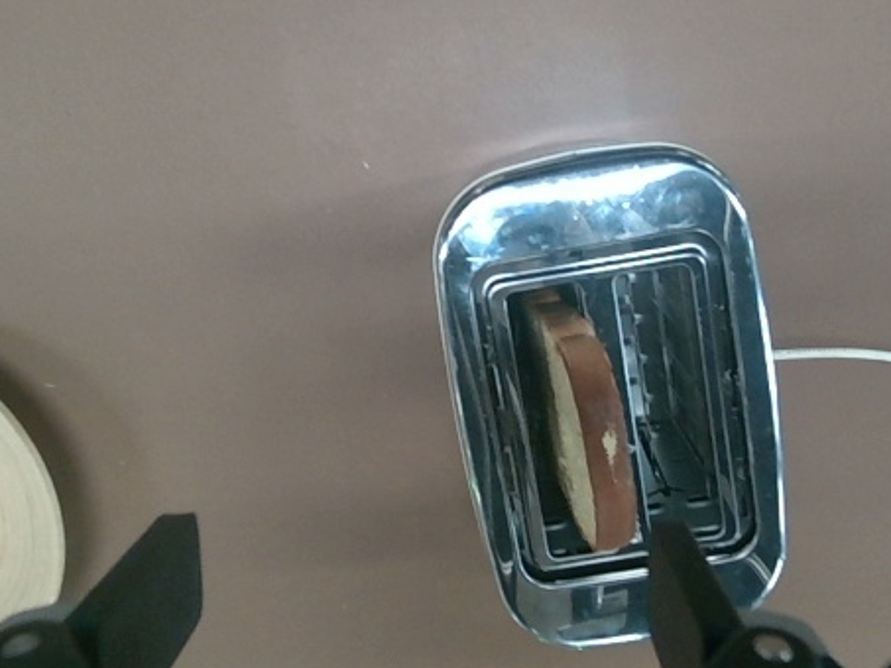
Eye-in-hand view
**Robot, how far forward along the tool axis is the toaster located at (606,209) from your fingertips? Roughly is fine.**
about 19cm

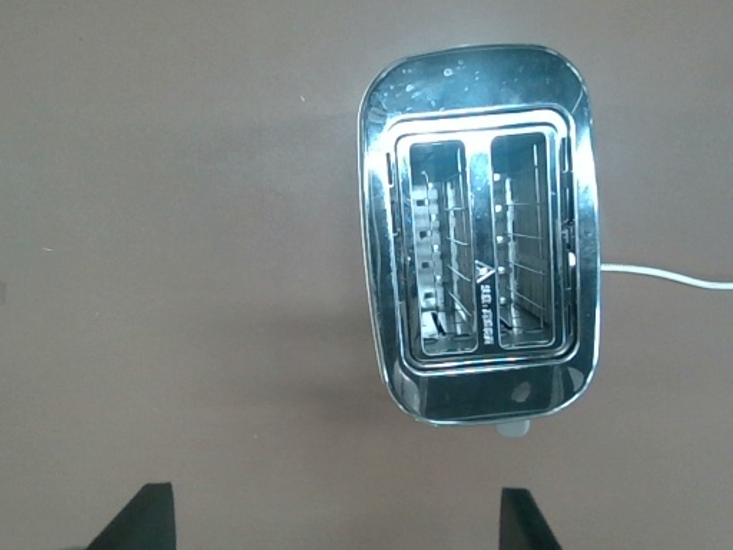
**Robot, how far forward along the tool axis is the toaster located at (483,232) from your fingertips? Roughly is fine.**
about 21cm

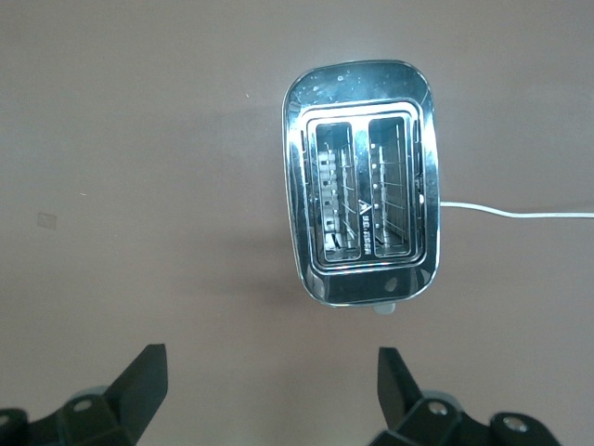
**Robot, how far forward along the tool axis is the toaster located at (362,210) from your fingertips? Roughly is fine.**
about 21cm

